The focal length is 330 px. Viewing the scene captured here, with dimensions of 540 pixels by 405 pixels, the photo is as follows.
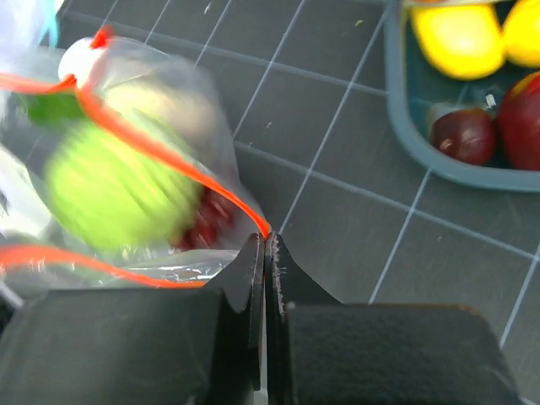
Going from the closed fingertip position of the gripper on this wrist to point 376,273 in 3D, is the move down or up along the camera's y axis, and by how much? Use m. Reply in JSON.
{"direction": "down", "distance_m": 0.049}

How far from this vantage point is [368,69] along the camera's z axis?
1.174 feet

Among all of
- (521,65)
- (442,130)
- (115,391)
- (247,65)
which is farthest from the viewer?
(247,65)

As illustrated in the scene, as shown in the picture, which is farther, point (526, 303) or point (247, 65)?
point (247, 65)

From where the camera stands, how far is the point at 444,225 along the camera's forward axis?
0.299 metres

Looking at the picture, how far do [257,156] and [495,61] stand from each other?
0.238 meters

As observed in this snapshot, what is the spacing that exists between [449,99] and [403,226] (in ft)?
0.442

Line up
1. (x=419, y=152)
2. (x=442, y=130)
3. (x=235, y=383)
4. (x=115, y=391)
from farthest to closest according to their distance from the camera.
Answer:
(x=442, y=130) > (x=419, y=152) > (x=235, y=383) > (x=115, y=391)

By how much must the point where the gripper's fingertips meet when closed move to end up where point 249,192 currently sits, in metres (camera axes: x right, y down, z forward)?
(-0.022, -0.028, 0.218)

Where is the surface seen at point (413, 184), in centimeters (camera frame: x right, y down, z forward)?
(13.7, -1.7, 31.6)

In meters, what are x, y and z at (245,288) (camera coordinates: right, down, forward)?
(-0.006, 0.022, 0.083)

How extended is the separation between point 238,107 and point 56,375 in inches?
15.44

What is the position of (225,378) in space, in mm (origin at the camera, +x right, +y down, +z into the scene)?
(-7, 26, 48)

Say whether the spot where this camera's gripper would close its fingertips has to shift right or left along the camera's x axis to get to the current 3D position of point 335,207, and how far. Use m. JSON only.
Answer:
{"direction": "right", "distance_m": 0.067}

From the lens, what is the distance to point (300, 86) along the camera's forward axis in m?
0.379

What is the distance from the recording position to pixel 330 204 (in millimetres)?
337

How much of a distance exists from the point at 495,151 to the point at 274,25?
0.290 metres

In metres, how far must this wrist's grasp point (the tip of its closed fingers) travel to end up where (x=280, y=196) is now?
0.208

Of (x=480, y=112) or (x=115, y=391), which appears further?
(x=480, y=112)

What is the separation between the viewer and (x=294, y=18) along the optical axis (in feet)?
1.324

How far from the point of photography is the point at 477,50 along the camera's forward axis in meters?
0.277

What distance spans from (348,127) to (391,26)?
0.333 feet

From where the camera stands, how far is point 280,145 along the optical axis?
369 mm

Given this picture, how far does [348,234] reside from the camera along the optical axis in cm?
32.4

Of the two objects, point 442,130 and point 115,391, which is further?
point 442,130

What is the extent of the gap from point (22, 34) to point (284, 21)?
0.444 metres

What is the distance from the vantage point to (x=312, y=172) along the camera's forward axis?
0.350 metres
